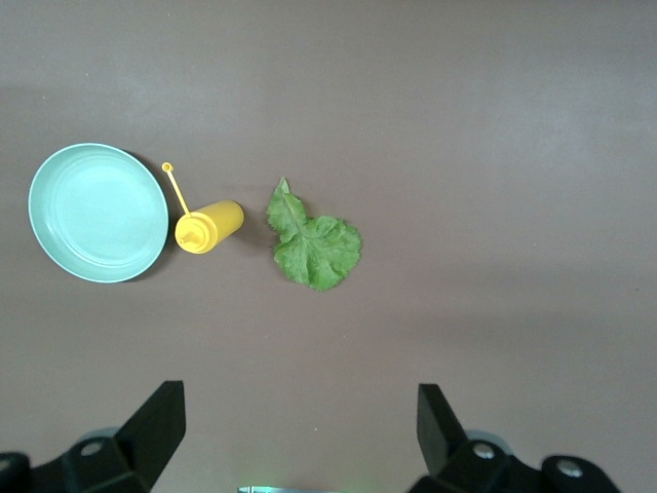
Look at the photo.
The green lettuce leaf seen at (318, 251) lies at roughly 0.576 meters from the camera.
The physical width of the mint-green plate seen at (99, 216) comes out to 0.196 meters.
